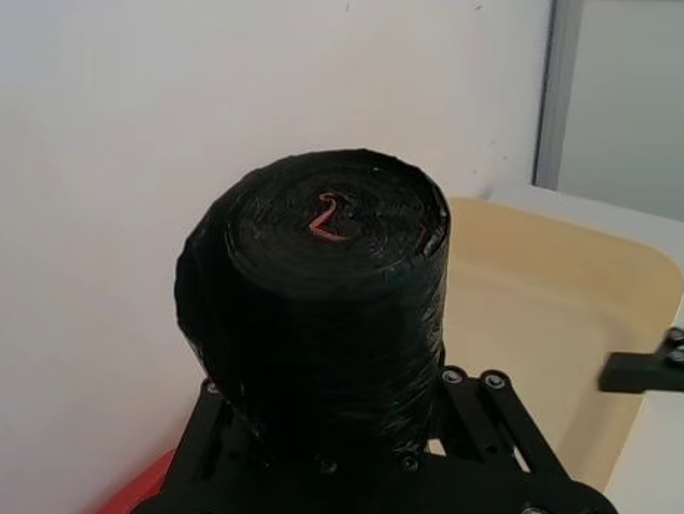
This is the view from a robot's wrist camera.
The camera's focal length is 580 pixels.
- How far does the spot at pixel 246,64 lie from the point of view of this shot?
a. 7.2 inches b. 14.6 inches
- b
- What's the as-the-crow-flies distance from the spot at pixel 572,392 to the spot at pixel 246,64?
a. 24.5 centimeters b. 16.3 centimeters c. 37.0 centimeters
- c
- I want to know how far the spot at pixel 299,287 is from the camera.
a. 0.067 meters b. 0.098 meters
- b
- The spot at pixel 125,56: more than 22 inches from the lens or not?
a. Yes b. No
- b
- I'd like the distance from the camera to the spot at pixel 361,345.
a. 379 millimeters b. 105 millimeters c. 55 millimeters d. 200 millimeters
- b
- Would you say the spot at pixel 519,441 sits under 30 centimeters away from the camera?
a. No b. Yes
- b
